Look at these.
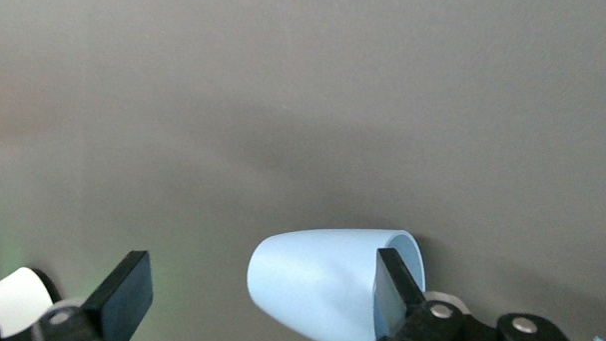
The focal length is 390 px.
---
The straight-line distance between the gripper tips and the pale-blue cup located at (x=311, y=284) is 0.066 m.
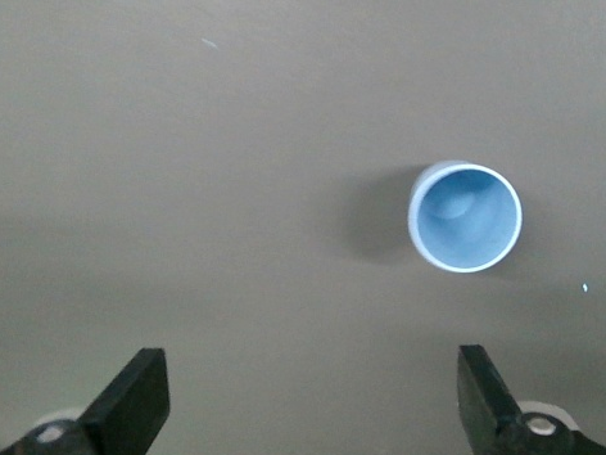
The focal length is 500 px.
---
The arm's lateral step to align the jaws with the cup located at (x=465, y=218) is 0.116 m right.
